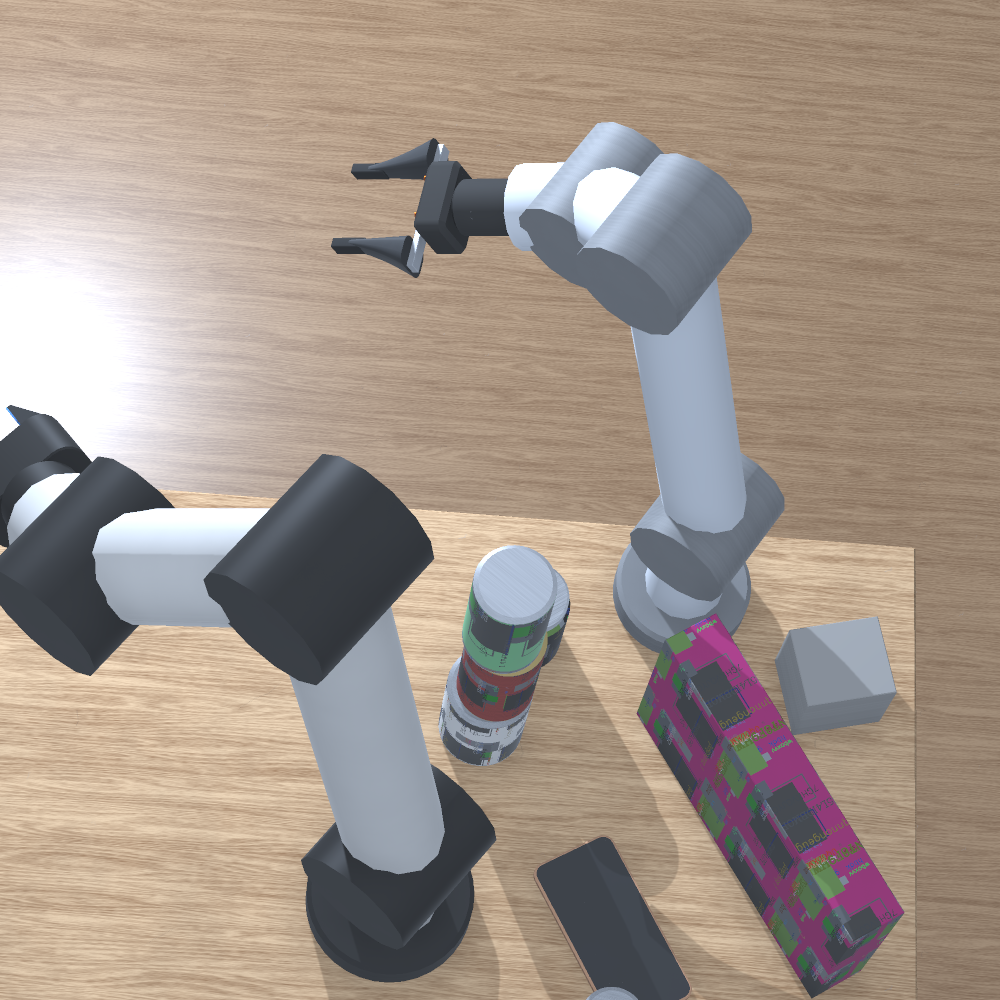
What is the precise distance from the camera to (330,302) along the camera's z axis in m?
3.70

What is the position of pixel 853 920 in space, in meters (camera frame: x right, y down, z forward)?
(0.284, 0.338, 2.573)

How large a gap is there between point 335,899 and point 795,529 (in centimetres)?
117.1

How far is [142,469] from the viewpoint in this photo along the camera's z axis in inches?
141.59

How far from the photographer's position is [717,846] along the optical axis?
2.79 m

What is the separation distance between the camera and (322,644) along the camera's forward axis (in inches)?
84.88

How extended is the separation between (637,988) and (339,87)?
1.45 meters

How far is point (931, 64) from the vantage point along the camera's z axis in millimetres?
3892

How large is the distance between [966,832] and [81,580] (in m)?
1.52

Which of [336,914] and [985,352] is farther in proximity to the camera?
[985,352]

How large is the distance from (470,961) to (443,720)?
20.7 cm

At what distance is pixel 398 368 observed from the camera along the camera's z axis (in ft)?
12.05

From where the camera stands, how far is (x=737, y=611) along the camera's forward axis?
283.5cm

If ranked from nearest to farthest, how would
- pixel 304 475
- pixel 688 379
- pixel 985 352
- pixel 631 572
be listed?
pixel 304 475 → pixel 688 379 → pixel 631 572 → pixel 985 352

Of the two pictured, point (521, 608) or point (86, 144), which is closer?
point (521, 608)

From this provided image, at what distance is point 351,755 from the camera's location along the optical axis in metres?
2.36

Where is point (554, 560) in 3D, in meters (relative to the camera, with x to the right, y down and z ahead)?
(0.049, 0.054, 2.876)
